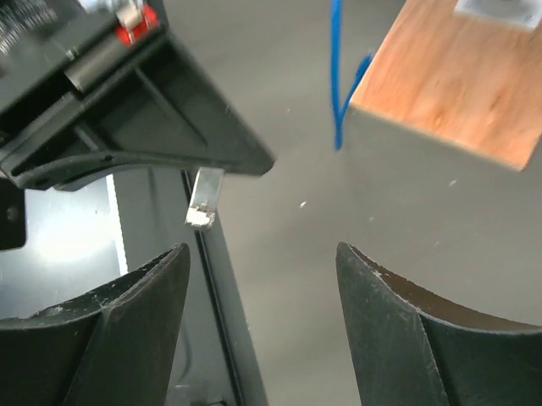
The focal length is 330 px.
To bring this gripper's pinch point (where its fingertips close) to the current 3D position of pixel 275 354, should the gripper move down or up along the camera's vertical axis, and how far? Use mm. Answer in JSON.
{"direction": "down", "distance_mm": 165}

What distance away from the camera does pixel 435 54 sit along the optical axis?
1.420ft

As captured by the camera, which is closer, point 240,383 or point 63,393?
point 63,393

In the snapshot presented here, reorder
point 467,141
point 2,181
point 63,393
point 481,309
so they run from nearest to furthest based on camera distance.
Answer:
point 63,393 < point 2,181 < point 481,309 < point 467,141

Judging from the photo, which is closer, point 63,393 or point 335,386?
point 63,393

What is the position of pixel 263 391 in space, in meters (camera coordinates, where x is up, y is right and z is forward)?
(-0.228, -0.009, 0.405)

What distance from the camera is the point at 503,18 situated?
1.376ft

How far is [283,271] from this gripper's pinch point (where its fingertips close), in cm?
29.1

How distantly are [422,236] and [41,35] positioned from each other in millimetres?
395

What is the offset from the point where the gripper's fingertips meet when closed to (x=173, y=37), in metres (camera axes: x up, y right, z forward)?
(0.099, -0.042, 0.006)

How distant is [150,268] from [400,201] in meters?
0.365

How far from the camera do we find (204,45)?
55.5 centimetres

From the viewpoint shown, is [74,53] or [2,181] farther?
[2,181]

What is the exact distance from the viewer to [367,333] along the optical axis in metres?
0.101

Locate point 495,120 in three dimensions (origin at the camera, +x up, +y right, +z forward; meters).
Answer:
(0.103, 0.271, 0.395)

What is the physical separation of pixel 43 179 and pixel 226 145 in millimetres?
87

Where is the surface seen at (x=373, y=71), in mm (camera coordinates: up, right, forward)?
(184, 141, 451)

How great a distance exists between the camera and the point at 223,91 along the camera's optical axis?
1.713 feet

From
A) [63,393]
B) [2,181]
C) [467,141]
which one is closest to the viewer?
[63,393]

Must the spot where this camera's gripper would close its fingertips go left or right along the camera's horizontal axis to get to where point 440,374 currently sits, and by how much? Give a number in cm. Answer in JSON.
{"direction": "right", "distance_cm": 3.5}

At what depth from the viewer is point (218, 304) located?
44.6 centimetres

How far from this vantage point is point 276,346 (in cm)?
41.2

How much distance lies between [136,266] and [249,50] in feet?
1.235

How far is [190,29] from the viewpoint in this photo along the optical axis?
0.572 m

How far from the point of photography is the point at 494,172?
15.39 inches

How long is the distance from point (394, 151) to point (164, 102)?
13.44 inches

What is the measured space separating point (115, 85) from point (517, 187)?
42.7 centimetres
